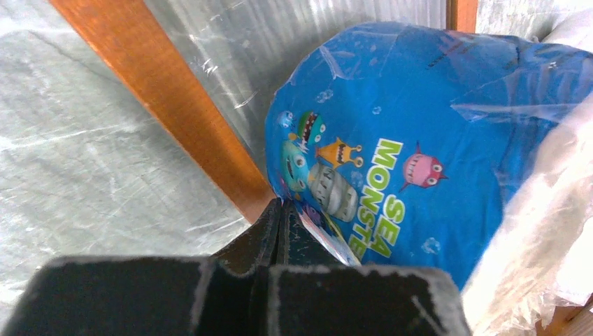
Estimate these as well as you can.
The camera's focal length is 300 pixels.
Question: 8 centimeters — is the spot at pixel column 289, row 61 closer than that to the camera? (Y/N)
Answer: N

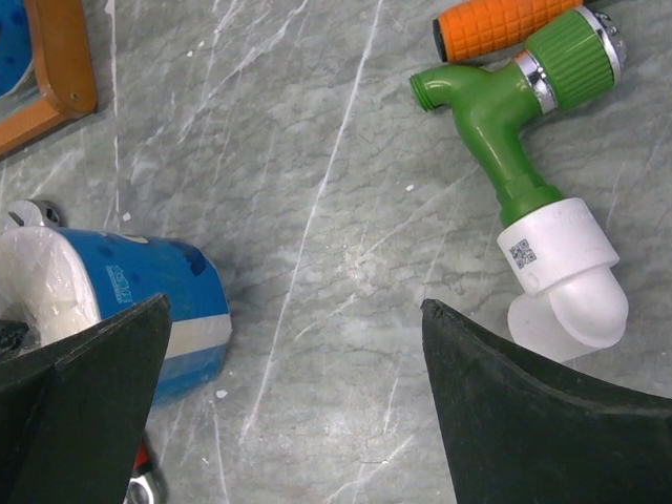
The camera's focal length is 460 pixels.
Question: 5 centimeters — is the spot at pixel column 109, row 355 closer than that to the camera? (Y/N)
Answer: N

